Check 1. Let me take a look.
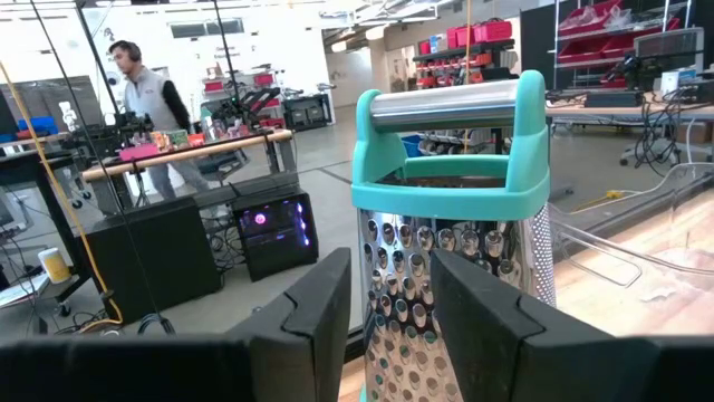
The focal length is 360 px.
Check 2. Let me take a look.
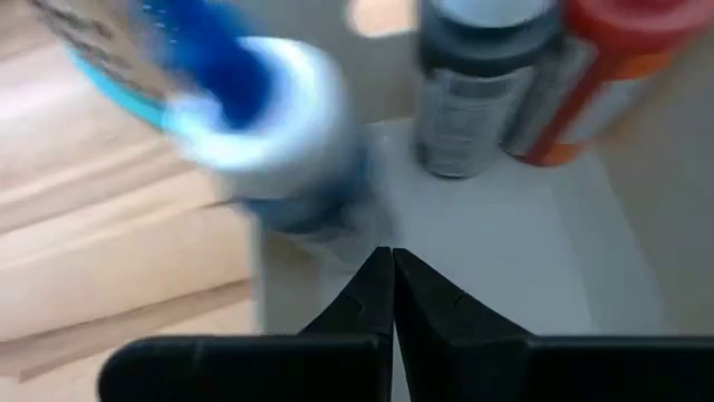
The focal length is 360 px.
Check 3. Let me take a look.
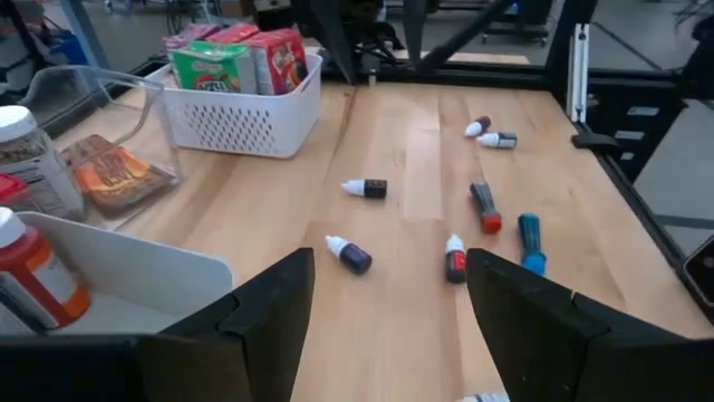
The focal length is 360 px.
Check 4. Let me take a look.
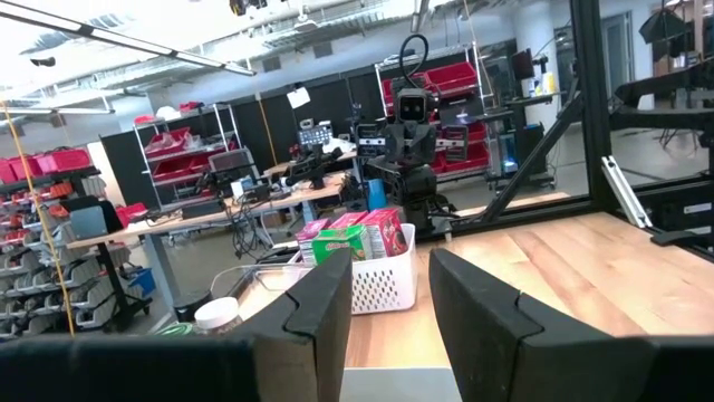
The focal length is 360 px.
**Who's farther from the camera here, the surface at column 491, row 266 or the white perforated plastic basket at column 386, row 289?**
the surface at column 491, row 266

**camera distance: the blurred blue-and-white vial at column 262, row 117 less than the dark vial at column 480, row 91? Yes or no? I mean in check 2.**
yes

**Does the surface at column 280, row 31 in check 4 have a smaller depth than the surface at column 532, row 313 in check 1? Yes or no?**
no

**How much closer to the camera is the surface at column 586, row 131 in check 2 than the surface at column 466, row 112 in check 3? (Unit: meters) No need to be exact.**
0.4m

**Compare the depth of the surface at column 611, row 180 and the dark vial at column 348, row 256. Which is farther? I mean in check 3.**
the surface at column 611, row 180

